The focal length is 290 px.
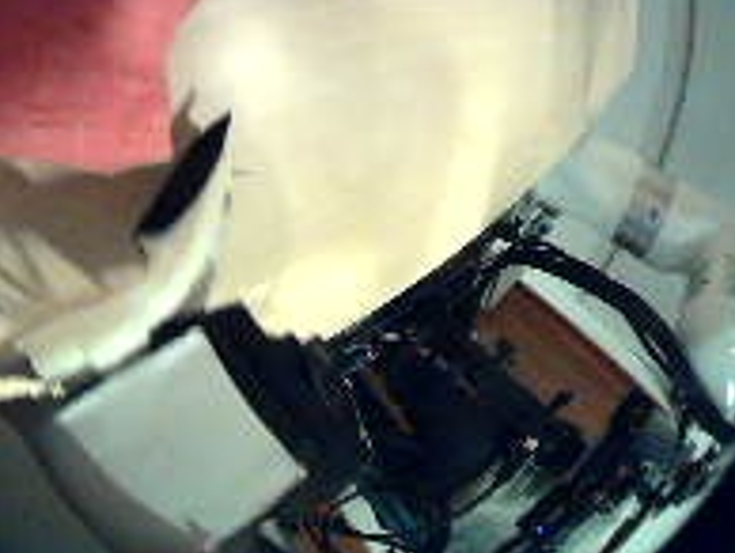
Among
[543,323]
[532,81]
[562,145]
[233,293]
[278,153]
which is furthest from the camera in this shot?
[543,323]

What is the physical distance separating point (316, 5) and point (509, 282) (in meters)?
1.482

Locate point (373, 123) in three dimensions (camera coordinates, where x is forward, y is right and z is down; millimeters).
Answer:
(78, 3, -45)

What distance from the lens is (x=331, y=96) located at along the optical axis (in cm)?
6.4

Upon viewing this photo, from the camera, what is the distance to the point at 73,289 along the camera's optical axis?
0.057 m

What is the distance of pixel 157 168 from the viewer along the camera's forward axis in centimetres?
5.0

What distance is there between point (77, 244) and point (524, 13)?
0.188 m

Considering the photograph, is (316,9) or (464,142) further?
(464,142)

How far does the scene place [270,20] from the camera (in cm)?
4.1

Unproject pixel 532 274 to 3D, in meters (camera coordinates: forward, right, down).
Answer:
(1.533, 0.892, 0.046)

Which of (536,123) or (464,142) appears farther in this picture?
(536,123)

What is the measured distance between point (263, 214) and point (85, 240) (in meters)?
0.050

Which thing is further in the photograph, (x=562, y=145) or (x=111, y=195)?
(x=562, y=145)

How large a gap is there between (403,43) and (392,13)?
1.0cm

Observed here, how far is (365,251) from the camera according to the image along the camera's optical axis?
12.2 centimetres

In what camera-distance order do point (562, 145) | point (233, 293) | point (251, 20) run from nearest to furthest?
1. point (251, 20)
2. point (233, 293)
3. point (562, 145)

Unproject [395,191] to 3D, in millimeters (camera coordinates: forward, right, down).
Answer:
(107, 11, -31)

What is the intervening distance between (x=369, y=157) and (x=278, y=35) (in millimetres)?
48

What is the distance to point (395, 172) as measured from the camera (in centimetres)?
10.0

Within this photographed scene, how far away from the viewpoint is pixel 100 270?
59 millimetres

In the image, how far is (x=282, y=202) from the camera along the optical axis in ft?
0.259

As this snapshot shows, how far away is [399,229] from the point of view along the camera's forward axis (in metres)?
0.126

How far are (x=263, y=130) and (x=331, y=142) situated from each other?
2.1cm
